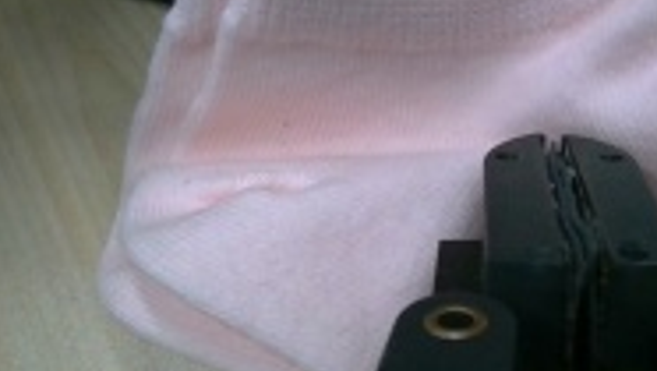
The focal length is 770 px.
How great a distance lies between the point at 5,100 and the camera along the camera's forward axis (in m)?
0.177

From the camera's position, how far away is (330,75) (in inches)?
3.80

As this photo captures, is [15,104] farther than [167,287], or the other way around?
[15,104]

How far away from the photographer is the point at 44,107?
0.562ft

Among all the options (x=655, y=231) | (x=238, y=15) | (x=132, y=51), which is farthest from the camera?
(x=132, y=51)

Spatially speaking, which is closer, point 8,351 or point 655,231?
point 655,231

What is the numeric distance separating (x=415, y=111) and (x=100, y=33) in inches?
3.96

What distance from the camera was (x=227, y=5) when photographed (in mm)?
92

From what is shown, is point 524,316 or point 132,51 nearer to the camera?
point 524,316

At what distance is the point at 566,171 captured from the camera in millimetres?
84

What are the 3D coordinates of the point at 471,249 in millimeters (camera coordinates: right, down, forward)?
(16, 7, 85)

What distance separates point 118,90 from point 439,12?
0.092 meters

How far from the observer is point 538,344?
7.0 centimetres

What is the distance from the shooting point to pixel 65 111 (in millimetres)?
169

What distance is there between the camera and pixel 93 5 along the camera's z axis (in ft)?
0.591

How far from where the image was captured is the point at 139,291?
104 mm

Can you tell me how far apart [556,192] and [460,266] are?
0.043 ft

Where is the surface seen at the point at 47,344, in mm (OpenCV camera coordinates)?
(-46, 27, 144)

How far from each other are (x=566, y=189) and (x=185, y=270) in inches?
1.81

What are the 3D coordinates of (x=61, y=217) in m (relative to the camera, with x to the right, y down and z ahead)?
(-0.048, 0.006, 0.156)

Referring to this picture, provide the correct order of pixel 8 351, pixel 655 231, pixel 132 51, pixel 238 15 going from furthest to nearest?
pixel 132 51 > pixel 8 351 > pixel 238 15 > pixel 655 231

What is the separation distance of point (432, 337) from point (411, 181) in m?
0.033

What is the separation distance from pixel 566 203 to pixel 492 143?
0.017 meters
